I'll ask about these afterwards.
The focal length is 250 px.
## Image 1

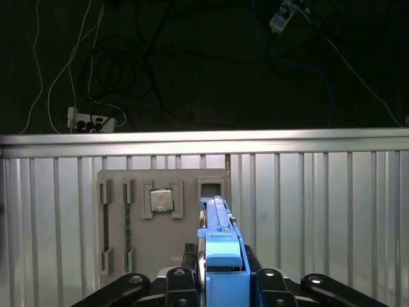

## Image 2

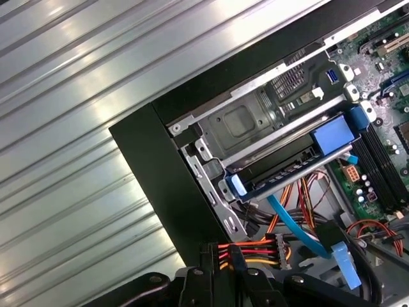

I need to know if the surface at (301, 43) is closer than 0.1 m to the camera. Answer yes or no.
No.
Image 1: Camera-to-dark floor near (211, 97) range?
Relative to the camera, the dark floor near (211, 97) sits at a depth of 1.24 m.
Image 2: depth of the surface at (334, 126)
Relative to the camera, the surface at (334, 126) sits at a depth of 0.19 m.
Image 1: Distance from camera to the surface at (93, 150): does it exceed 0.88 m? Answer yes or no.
No.
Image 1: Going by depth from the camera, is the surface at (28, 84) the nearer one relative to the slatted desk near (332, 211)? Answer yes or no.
No.
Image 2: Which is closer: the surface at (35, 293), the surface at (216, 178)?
Of the surface at (35, 293) and the surface at (216, 178), the one in front from the camera's view is the surface at (216, 178).
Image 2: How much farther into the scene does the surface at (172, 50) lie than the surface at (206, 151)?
How much farther the surface at (172, 50) is than the surface at (206, 151) from the camera: 0.16 m.
